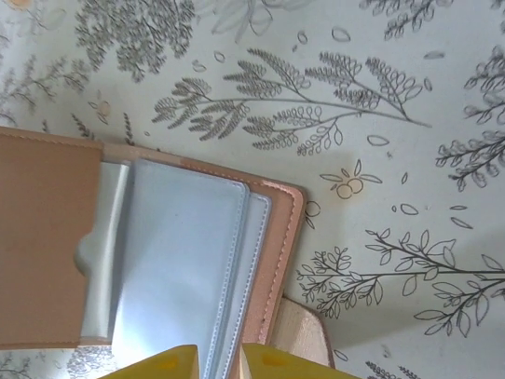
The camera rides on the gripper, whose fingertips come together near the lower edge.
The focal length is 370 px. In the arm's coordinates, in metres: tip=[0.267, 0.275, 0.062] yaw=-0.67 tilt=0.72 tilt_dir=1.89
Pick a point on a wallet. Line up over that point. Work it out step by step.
Wallet: at (139, 250)
Where the gripper would land: (299, 311)
Error right in the image ≈ -0.076 m
Error up in the image ≈ 0.018 m
Image right, in the arm's axes = (cos(yaw), sin(yaw)) = (cos(-0.67), sin(-0.67)) = (0.784, -0.621)
Image up, in the arm's axes = (-sin(yaw), cos(yaw)) = (0.621, 0.784)
Move = error right × image right + error up × image up = -0.076 × (0.784, -0.621) + 0.018 × (0.621, 0.784) = (-0.048, 0.061) m
Target = tip + move = (0.267, 0.275) + (-0.048, 0.061) = (0.219, 0.336) m
Distance to move = √((-0.048)² + 0.061²) = 0.078 m
Already lined up (within 0.02 m)? 0.078 ≥ 0.02, so no
